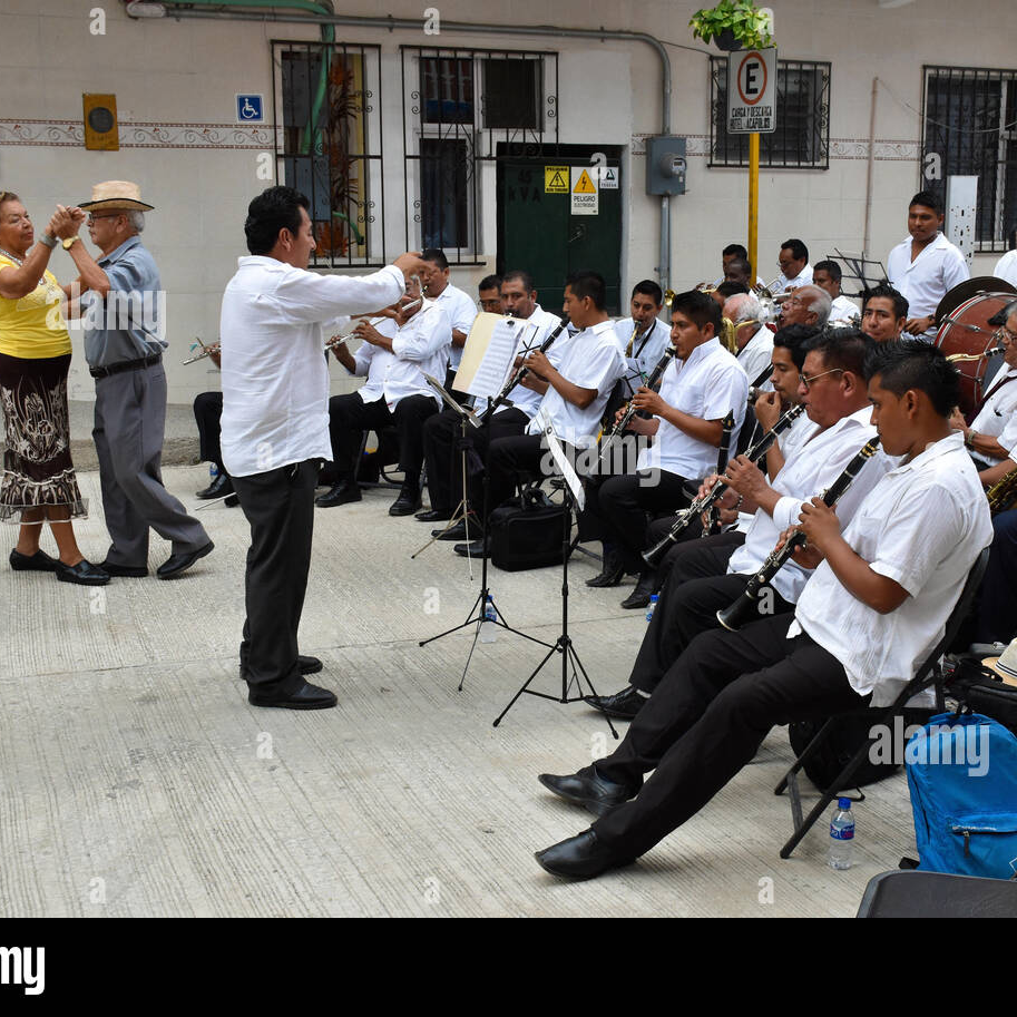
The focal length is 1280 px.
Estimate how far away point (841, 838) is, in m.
3.850
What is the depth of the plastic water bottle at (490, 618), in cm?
584.8
